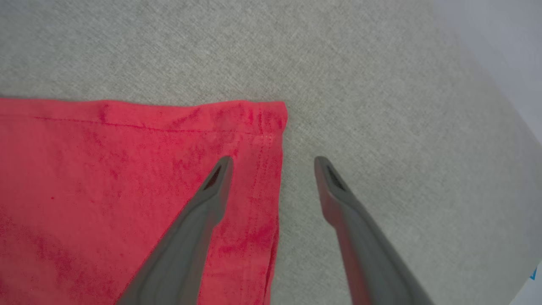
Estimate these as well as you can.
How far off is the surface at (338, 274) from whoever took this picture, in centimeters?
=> About 16.1 cm.
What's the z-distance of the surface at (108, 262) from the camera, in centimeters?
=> About 13.0 cm.
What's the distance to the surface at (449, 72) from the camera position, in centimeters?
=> About 16.2 cm.
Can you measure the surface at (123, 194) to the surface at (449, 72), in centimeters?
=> About 25.8 cm.
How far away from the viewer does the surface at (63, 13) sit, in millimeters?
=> About 111 mm.
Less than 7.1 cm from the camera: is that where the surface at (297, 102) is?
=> No.
